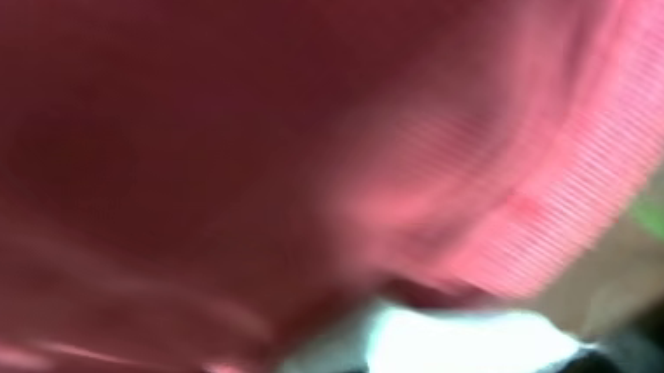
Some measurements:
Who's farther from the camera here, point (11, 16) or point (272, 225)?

point (272, 225)

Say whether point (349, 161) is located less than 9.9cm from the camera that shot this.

no

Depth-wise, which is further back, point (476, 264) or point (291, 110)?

point (476, 264)

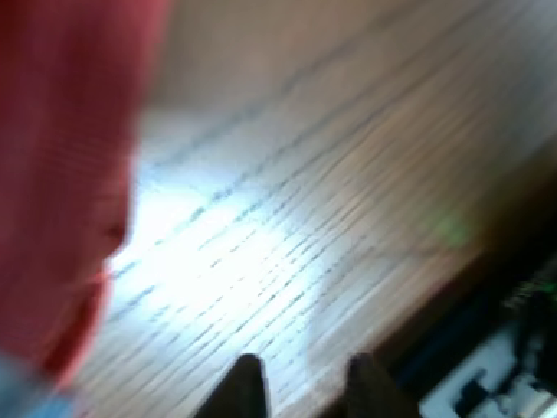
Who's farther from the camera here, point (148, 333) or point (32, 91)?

point (148, 333)

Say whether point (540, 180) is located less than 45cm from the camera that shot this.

yes

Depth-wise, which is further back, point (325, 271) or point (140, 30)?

point (325, 271)

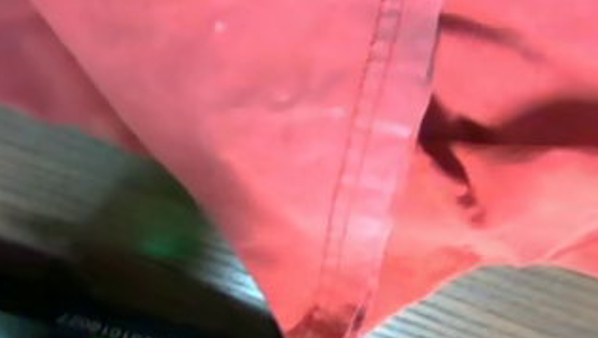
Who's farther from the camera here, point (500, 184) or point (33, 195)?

point (33, 195)

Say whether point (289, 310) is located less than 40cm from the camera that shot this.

yes

